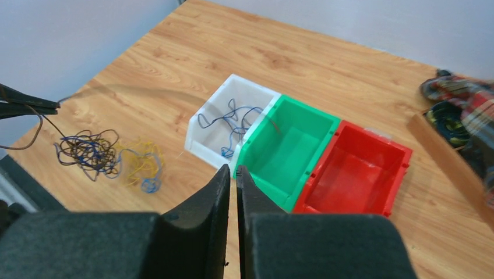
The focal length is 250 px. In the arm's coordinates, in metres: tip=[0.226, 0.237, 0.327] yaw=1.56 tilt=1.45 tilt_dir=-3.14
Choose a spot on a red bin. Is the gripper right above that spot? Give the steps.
Red bin: pixel (325, 204)
Spot straight below the gripper: (263, 254)
Gap right in the picture ≈ 0.113 m
Gap up in the picture ≈ 0.079 m
Picture right, in the arm's axes = (cos(yaw), sin(yaw)) = (cos(1.56), sin(1.56)) = (0.011, 1.000)
Picture up, in the arm's axes = (-sin(yaw), cos(yaw)) = (-1.000, 0.011)
Move = gap right · picture right + gap up · picture up = 0.113 · (0.011, 1.000) + 0.079 · (-1.000, 0.011) = (-0.078, 0.114) m
New position = tip + move = (0.226, 0.237) + (-0.078, 0.114) = (0.148, 0.351) m
Distance to move = √((-0.078)² + 0.114²) = 0.138 m
Lined up (within 0.02 m)? 0.138 ≥ 0.02, so no
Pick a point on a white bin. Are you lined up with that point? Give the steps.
White bin: pixel (206, 151)
Spot straight below the gripper: (263, 254)
Gap right in the picture ≈ -0.100 m
Gap up in the picture ≈ 0.175 m
Picture right, in the arm's axes = (cos(yaw), sin(yaw)) = (cos(1.56), sin(1.56)) = (0.011, 1.000)
Picture up, in the arm's axes = (-sin(yaw), cos(yaw)) = (-1.000, 0.011)
Move = gap right · picture right + gap up · picture up = -0.100 · (0.011, 1.000) + 0.175 · (-1.000, 0.011) = (-0.176, -0.098) m
New position = tip + move = (0.226, 0.237) + (-0.176, -0.098) = (0.050, 0.139) m
Distance to move = √((-0.176)² + (-0.098)²) = 0.201 m
Lined up (within 0.02 m)? 0.201 ≥ 0.02, so no
